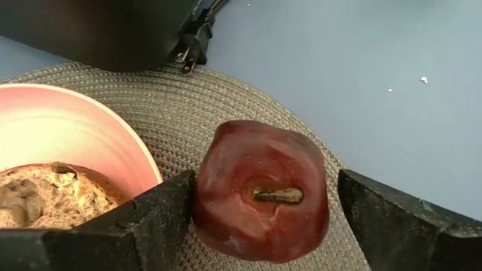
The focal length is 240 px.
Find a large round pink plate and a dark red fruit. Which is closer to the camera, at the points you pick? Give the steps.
Large round pink plate: at (68, 129), depth ≈ 15.8 cm
Dark red fruit: at (259, 191), depth ≈ 8.7 cm
Comparison: 8.7 < 15.8
Answer: dark red fruit
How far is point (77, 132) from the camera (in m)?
0.158
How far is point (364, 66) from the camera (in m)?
0.182
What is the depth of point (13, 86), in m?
0.143
